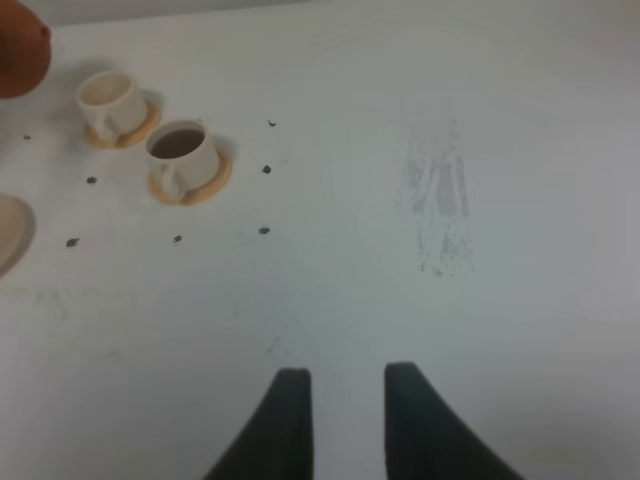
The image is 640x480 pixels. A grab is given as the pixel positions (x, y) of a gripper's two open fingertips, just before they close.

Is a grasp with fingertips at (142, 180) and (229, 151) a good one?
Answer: Yes

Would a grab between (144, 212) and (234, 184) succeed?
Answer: No

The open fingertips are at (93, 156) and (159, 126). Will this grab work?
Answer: No

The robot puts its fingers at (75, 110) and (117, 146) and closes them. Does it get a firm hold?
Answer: Yes

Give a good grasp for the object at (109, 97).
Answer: [[76, 108], [161, 114]]

